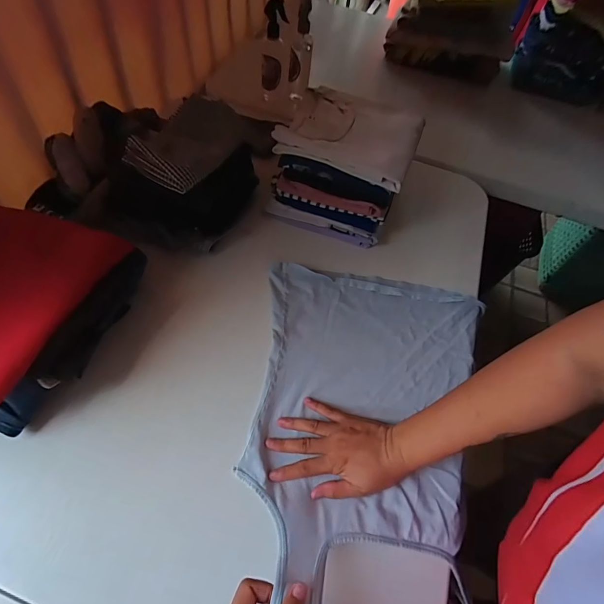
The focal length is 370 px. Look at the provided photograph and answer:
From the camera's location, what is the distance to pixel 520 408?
0.35 metres

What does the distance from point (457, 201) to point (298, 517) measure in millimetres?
716

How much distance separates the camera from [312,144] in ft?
1.88

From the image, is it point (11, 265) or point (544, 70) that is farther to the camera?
point (544, 70)

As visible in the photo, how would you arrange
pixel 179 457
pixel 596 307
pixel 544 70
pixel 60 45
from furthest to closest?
1. pixel 544 70
2. pixel 60 45
3. pixel 179 457
4. pixel 596 307

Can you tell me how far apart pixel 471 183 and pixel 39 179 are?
0.84m

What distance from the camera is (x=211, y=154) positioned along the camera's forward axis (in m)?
0.57

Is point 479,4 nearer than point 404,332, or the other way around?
point 404,332

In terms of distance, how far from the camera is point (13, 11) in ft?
1.73

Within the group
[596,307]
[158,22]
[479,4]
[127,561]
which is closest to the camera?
[596,307]

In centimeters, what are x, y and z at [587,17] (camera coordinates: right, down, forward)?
(70.1, -69.9, 91.5)

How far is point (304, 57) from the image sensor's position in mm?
833

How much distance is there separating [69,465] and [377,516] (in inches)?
14.40

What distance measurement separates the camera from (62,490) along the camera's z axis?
42.0cm

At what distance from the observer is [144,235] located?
1.920 feet

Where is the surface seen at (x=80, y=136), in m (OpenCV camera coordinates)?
(-0.365, -0.273, 0.606)

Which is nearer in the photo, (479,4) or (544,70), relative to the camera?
(479,4)

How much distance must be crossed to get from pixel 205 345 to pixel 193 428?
132 mm

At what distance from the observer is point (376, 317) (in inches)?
23.32

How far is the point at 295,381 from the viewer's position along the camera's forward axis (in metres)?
0.52

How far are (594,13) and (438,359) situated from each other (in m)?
1.00

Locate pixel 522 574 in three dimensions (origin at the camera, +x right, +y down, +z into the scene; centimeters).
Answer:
(18.2, 22.5, 30.5)

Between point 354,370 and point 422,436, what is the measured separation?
5.71 inches
